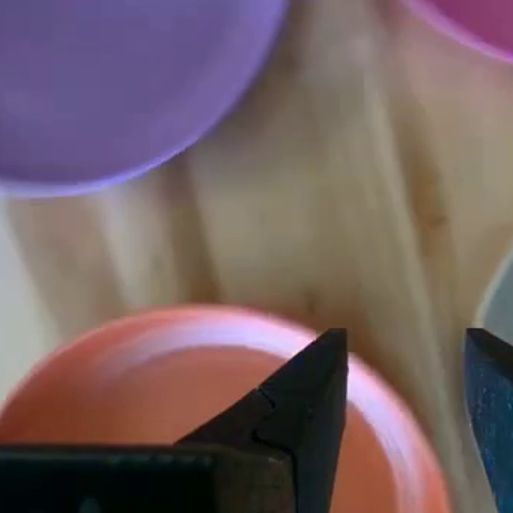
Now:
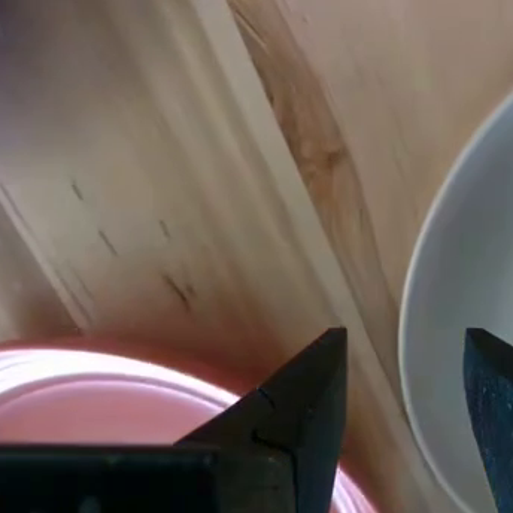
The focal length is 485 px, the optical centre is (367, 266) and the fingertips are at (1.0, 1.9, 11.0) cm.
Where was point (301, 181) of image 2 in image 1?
[414, 233]
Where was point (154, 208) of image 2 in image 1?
[308, 236]
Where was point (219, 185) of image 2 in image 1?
[357, 228]
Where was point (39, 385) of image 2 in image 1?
[191, 350]
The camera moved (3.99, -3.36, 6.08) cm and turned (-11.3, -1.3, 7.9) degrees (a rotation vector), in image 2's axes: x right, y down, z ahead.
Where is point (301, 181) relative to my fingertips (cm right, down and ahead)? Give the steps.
In image 1: (414, 233)
Lens distortion: small
Without the rotation = (414, 233) rotated by (11.3, 1.3, -7.9) degrees = (415, 127)
Shift in x = 415 - 301 = 114 px
Pixels from centre = 415 - 367 = 48 px
Depth = (focal length * move right - pixels from centre * move ahead) / shift = (485 * 3.99 - 48 * 6.08) / 114 = (1935.15 - 291.84) / 114 = 1643.31 / 114 = 14.4 cm
Right of the camera = (x - centre x) * depth / focal length = (301 - 367) * 14.4 / 485 = -2.0 cm
Down from the camera = (y - centre y) * depth / focal length = (181 - 266) * 14.4 / 485 = -2.5 cm
From the fingertips = (right, down, depth) - fingertips = (-2.0, -2.5, 14.4) - (1.0, 1.9, 11.0) = (-3.0, -4.4, 3.4) cm
Between the fingers? no
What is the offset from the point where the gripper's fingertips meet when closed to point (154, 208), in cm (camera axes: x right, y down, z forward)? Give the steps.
In image 1: (308, 236)
Lens distortion: small
Without the rotation = (308, 236) rotated by (11.3, 1.3, -7.9) degrees = (307, 146)
Shift in x = 307 - 154 = 153 px
Pixels from centre = 307 - 367 = -60 px
Depth = (focal length * move right - pixels from centre * move ahead) / shift = (485 * 3.99 - (-60) * 6.08) / 153 = (1935.15 - (-364.8)) / 153 = 2299.95 / 153 = 15.0 cm
Right of the camera = (x - centre x) * depth / focal length = (154 - 367) * 15.0 / 485 = -6.6 cm
Down from the camera = (y - centre y) * depth / focal length = (208 - 266) * 15.0 / 485 = -1.8 cm
From the fingertips = (right, down, depth) - fingertips = (-6.6, -1.8, 15.0) - (1.0, 1.9, 11.0) = (-7.6, -3.7, 4.0) cm
Between the fingers? no
